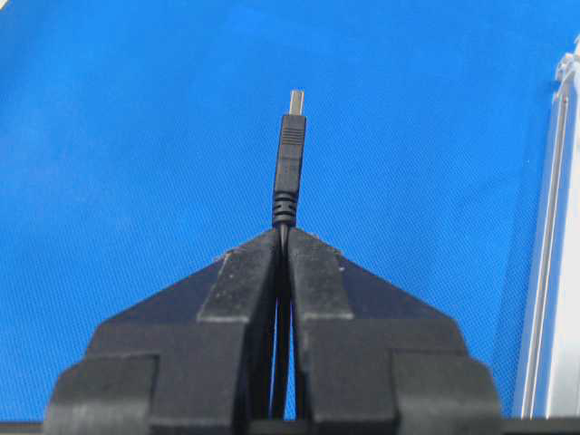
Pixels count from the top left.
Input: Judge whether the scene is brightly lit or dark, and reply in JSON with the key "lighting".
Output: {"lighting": "bright"}
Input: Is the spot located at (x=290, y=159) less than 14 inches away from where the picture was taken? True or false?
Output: true
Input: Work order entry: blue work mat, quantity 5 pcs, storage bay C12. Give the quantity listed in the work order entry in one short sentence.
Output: The listed quantity is 5 pcs.
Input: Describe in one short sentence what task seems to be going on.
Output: A gripper seems to be holding a thin black piece with a metallic tip above a blue surface.
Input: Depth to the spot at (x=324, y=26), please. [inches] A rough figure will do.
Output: Its depth is about 12 inches.
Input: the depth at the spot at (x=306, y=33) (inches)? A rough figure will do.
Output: Around 12 inches.
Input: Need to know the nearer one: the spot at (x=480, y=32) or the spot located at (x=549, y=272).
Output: I'd say the spot located at (x=549, y=272).
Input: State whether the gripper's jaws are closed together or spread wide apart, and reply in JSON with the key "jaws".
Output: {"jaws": "closed together"}
